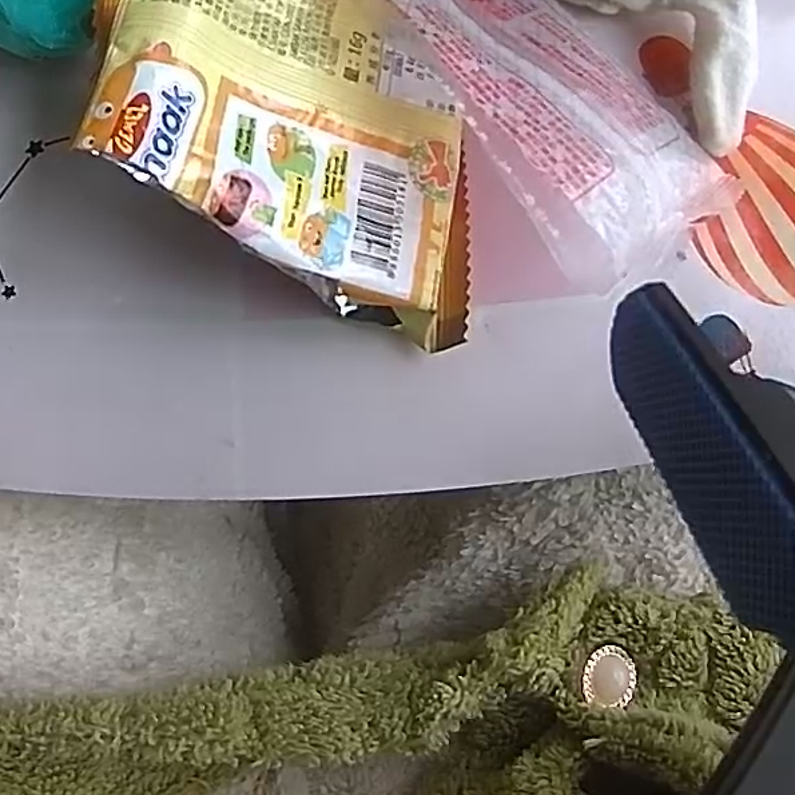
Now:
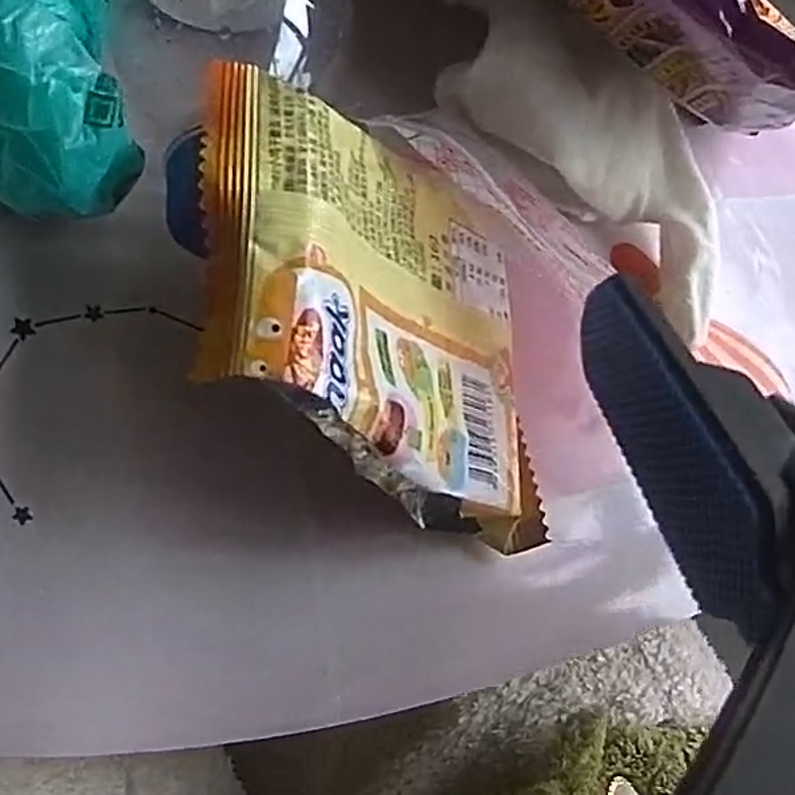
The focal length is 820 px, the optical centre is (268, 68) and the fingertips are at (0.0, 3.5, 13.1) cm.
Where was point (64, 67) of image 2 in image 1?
out of view
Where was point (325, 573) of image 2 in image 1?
[244, 353]
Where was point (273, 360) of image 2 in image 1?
[100, 135]
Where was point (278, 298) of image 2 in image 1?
[117, 86]
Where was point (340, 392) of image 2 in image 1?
[161, 162]
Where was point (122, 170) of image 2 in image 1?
[74, 4]
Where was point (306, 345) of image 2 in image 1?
[132, 122]
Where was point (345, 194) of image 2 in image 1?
out of view
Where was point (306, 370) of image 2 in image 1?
[126, 143]
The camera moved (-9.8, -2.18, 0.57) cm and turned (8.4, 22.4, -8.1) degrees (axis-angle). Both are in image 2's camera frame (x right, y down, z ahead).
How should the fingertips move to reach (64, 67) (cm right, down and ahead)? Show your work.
Match in image 1: out of view, so can't triangulate
Depth ≈ 16.0 cm
Right of the camera = (x - centre x) × depth / focal length = (64 - 268) × 16.0 / 820 = -4.0 cm
Down from the camera = (y - centre y) × depth / focal length = (67 - 68) × 16.0 / 820 = 0.0 cm
From the fingertips = (right, down, depth) - fingertips = (-4.0, 0.0, 16.0) - (0.0, 3.5, 13.1) = (-4.0, -3.5, 2.9) cm
If I closed now, would that point be between the fingertips? no
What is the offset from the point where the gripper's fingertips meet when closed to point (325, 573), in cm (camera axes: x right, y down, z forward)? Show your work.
Match in image 1: (244, 353)
Lens distortion: large, but it has little effect on this depth
Corrected for the turn = (244, 353) rotated by (-8.4, -22.4, 8.1) degrees = (-172, 505)
Shift in x = -172 - 325 = -497 px
Pixels from centre = -172 - 268 = -440 px
Depth = (focal length × move right - pixels from centre × move ahead) / shift = (820 × (-9.8) - (-440) × 0.57) / (-497) = (-8036 - (-250.8)) / (-497) = -7785.2 / (-497) = 15.7 cm
Right of the camera ≈ 1.3 cm
Down from the camera ≈ 11.2 cm
From the fingertips = (right, down, depth) - fingertips = (1.3, 11.2, 15.7) - (0.0, 3.5, 13.1) = (1.3, 7.7, 2.6) cm
If I closed now, would that point be between the fingertips? no
